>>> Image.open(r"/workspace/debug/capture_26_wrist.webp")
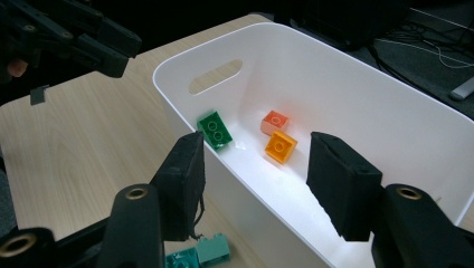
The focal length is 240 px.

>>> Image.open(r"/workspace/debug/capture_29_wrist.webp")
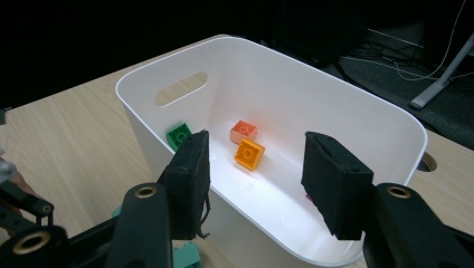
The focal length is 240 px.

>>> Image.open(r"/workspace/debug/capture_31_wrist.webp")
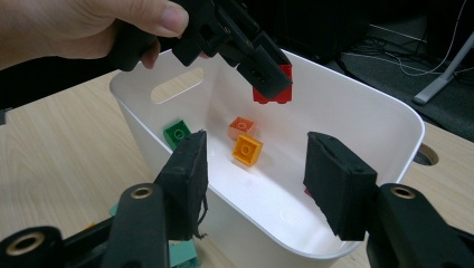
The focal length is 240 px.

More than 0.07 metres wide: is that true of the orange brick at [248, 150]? no
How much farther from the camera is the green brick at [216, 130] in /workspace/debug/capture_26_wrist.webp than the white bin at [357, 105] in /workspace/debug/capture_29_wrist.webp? 0.087 metres
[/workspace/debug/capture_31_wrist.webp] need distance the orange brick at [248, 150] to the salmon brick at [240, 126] around 0.049 metres
